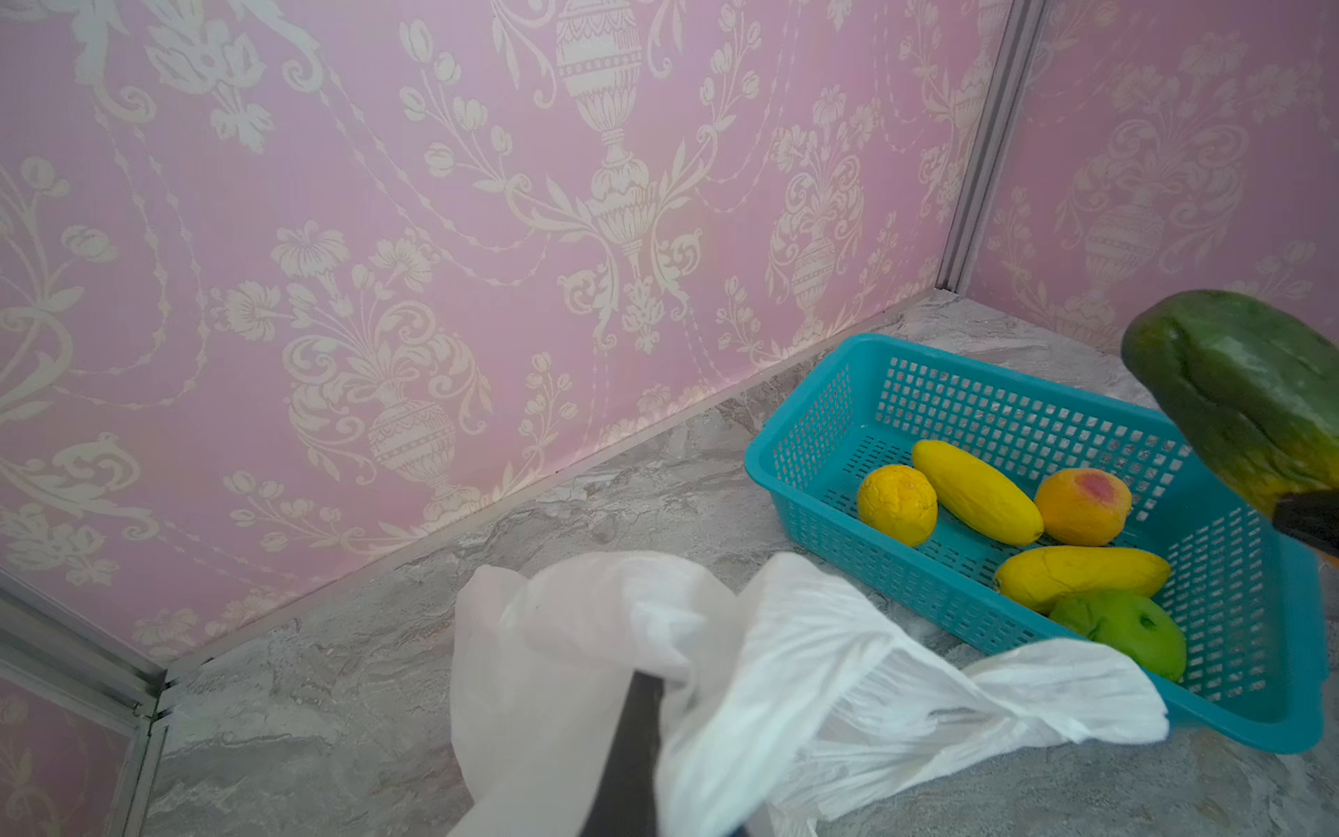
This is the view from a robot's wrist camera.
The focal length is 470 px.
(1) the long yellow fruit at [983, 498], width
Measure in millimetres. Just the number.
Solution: 58
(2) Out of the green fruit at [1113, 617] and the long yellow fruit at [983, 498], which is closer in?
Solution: green fruit
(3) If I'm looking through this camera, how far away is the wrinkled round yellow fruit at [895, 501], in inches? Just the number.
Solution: 17.7
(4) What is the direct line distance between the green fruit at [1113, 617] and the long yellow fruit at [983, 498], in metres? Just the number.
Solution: 0.134
